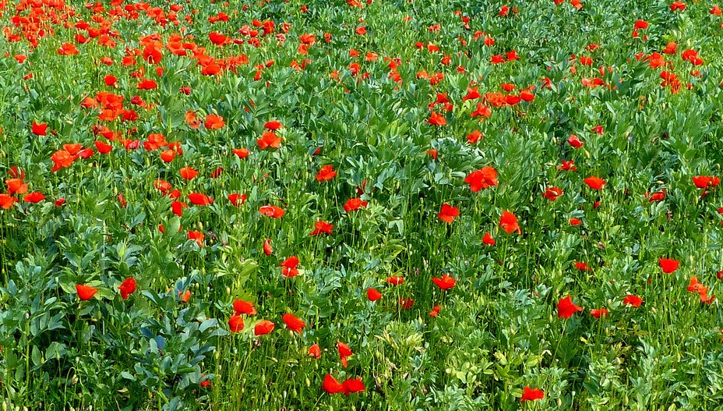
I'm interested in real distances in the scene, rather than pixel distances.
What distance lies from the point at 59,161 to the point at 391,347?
1.36 meters

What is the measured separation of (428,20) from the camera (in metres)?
8.69

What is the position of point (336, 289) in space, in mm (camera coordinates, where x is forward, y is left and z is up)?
(3451, 86, -288)

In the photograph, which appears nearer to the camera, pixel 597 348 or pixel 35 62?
pixel 597 348

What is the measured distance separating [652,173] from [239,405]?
2442mm

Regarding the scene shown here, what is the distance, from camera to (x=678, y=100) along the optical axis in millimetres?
5454

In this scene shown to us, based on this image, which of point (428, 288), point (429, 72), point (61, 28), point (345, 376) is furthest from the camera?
point (61, 28)

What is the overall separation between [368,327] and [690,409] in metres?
1.01

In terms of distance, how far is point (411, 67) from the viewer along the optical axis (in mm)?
5982

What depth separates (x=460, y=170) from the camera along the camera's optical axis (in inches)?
177

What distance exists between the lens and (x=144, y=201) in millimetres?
3783

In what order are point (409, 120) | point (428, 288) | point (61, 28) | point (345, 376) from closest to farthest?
1. point (345, 376)
2. point (428, 288)
3. point (409, 120)
4. point (61, 28)

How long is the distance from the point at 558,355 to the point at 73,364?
158cm

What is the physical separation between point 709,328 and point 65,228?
7.35 feet

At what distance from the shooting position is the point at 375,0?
30.9 feet

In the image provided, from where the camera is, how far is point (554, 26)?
8285mm

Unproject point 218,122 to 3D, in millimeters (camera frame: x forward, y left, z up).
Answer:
(4274, 596, 345)

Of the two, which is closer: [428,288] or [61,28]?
[428,288]

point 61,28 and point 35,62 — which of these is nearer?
point 35,62

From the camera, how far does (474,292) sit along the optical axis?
11.7 ft

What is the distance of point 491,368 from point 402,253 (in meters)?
1.09

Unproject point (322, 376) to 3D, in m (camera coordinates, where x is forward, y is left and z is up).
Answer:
(3.26, 0.13, -0.55)

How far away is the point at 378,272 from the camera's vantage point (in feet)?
11.6
